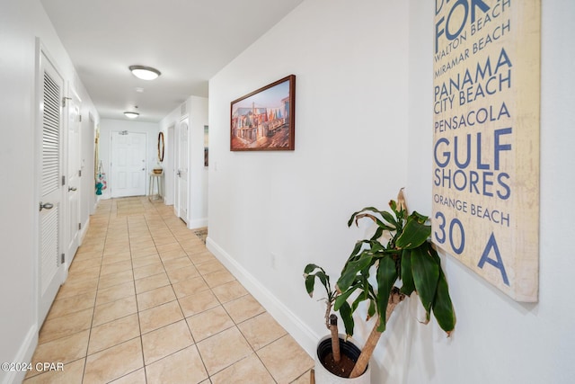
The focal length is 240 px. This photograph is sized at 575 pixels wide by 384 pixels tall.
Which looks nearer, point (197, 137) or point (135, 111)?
point (197, 137)

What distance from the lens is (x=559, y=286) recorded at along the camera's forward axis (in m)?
0.48

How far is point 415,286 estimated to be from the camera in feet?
2.37

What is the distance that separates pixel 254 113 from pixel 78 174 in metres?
2.80

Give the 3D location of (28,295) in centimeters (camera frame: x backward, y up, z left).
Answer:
(-146, -63, 158)

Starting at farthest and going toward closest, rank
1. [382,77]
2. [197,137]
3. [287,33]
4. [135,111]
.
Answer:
1. [135,111]
2. [197,137]
3. [287,33]
4. [382,77]

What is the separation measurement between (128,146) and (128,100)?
9.96ft

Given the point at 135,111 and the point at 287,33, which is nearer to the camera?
the point at 287,33

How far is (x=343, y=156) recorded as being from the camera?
1.34 meters

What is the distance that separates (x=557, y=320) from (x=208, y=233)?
3339mm

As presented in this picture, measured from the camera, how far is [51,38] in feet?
6.49

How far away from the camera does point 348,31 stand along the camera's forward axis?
1.31m

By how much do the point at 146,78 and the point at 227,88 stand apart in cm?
112

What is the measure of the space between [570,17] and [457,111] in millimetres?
278

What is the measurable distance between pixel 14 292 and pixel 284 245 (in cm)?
155

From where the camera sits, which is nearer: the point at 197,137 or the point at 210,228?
the point at 210,228

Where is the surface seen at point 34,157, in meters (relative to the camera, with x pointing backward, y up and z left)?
(-1.58, 0.23, 1.68)

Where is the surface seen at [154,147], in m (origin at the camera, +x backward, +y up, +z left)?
(-7.38, 1.36, 4.12)

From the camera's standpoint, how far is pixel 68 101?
8.21ft

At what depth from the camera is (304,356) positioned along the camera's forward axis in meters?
1.56

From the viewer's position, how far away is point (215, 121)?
9.96ft

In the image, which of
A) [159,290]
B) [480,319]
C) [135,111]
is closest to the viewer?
[480,319]

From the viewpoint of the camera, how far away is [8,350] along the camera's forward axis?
1.19 meters
